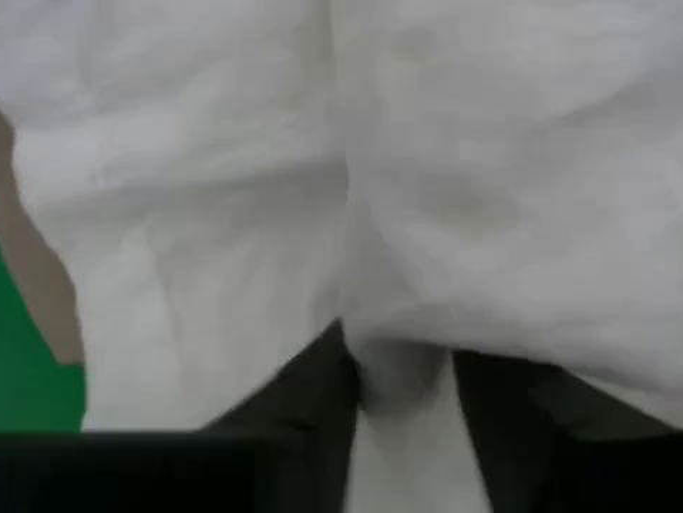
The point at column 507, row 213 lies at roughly 3 inches from the camera.
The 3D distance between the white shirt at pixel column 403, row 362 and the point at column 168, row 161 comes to 3 inches.
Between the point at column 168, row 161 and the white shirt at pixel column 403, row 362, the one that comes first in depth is the white shirt at pixel column 403, row 362.
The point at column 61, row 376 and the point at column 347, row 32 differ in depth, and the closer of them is the point at column 347, row 32.
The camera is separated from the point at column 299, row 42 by 4 inches.
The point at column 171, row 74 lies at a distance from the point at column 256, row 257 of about 2 inches.
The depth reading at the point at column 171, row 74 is 4 inches.
